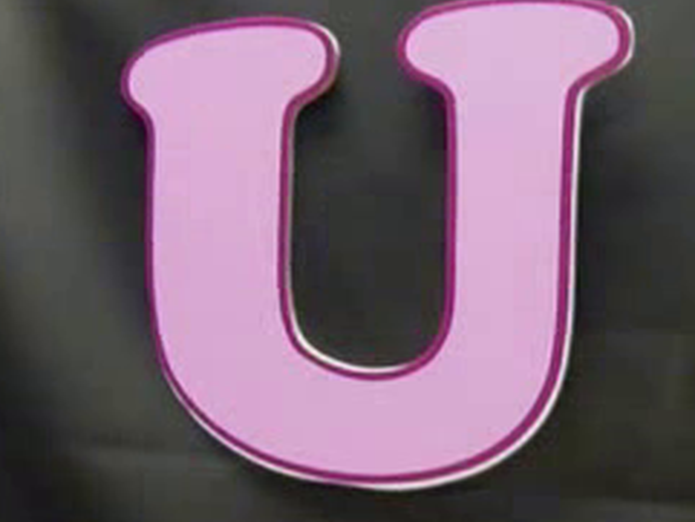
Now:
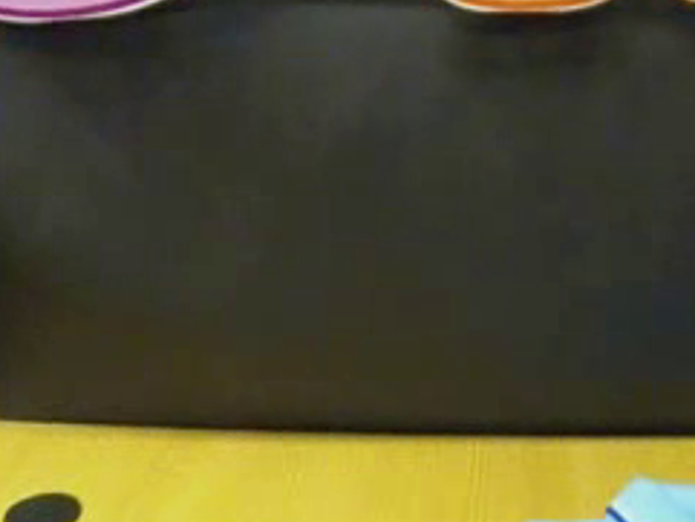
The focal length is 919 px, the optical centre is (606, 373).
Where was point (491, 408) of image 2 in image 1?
out of view
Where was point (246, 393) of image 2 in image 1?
out of view
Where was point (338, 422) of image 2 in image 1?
out of view
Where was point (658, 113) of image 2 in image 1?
out of view
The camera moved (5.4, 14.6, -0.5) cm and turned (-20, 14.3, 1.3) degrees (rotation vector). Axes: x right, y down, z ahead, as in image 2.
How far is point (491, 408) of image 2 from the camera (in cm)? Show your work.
Same point in image 1: out of view, so can't triangulate
Depth by eye: about 62.1 cm
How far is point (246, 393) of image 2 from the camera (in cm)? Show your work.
Same point in image 1: out of view, so can't triangulate
Depth by eye: about 59.1 cm
